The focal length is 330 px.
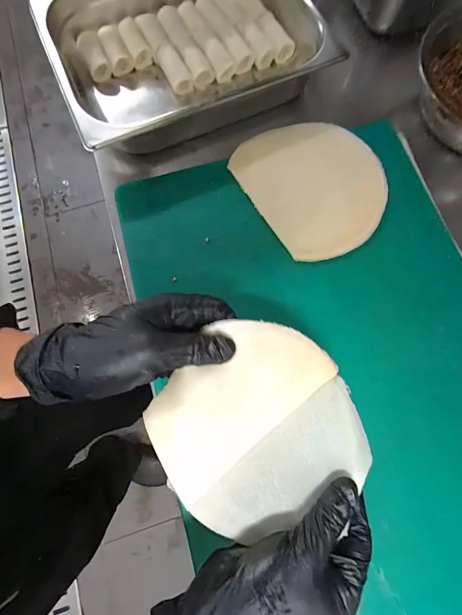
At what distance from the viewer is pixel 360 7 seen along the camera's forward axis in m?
0.435

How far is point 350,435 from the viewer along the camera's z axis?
0.851 feet

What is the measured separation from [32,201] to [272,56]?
1.328m

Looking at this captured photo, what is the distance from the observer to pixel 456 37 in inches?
15.63

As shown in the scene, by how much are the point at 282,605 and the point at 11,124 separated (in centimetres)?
207.8

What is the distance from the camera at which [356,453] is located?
0.256 m

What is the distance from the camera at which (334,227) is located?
0.354m

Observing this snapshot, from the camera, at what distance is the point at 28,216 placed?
1393 millimetres

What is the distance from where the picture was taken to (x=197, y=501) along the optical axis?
0.770 ft

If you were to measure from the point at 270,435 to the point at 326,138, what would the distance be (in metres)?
0.333

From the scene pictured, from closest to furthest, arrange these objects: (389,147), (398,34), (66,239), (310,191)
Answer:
1. (310,191)
2. (389,147)
3. (398,34)
4. (66,239)

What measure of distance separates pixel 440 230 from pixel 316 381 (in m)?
0.319

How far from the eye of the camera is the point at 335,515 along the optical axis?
0.750 ft

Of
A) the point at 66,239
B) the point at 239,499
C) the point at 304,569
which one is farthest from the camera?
the point at 66,239

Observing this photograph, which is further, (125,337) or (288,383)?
(288,383)

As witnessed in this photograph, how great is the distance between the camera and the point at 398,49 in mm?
481

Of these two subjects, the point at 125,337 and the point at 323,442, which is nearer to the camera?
the point at 125,337

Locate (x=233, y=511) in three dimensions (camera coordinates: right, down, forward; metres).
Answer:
(0.002, 0.147, 0.240)

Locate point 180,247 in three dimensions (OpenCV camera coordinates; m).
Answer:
(-0.054, -0.066, 0.355)

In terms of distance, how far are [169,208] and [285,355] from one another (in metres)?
0.215

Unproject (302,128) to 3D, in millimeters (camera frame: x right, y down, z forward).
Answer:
(88, -219, 387)

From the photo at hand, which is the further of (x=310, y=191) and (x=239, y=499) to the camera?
(x=310, y=191)

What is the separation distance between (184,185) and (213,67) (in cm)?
19.2
